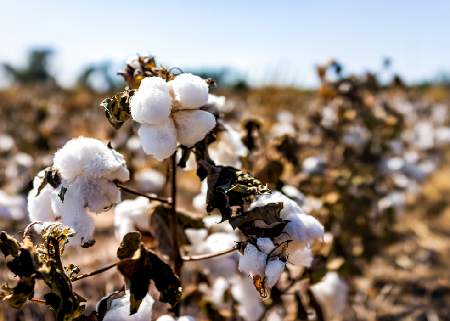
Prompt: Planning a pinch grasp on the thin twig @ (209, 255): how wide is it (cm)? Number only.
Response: 0.3

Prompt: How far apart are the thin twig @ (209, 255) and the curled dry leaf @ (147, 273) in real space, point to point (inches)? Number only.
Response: 2.4

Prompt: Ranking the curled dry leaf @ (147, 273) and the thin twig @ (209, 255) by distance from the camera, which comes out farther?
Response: thin twig

